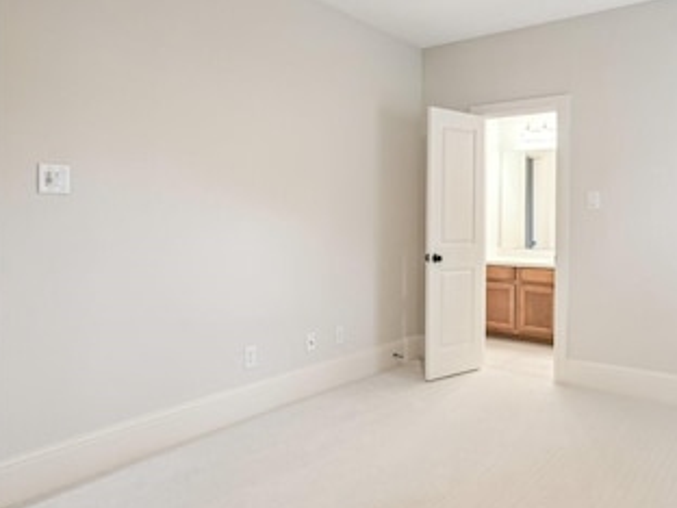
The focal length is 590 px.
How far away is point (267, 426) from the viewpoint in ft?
11.5

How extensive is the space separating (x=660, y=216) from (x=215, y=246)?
9.63 feet

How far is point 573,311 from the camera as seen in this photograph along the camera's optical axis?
4313 mm

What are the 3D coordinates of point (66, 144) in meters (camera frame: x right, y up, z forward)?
(-1.21, 0.50, 2.69)

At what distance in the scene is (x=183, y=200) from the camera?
10.6ft

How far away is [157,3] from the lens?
9.92ft

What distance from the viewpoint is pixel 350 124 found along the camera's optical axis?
4.38 m

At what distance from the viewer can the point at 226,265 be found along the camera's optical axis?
3.49 metres

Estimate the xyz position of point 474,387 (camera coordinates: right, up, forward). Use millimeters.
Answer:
(992, -948, 4290)

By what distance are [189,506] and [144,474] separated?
425 mm

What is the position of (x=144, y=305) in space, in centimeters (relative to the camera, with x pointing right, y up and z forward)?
(-97, -24, 307)

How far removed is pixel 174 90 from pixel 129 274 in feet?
3.26

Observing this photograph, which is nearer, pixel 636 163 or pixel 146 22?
pixel 146 22

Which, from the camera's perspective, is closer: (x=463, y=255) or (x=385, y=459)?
(x=385, y=459)

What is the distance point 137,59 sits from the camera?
9.69 ft

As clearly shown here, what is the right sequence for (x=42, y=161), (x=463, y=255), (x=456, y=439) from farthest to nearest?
(x=463, y=255), (x=456, y=439), (x=42, y=161)

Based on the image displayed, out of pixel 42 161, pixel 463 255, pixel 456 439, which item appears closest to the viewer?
pixel 42 161

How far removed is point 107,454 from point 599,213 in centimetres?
345

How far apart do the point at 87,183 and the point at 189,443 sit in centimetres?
145

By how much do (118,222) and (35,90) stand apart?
2.27 feet

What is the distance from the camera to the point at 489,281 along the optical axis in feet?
19.4

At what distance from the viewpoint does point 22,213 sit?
2.57 m

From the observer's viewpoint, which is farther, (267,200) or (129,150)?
(267,200)
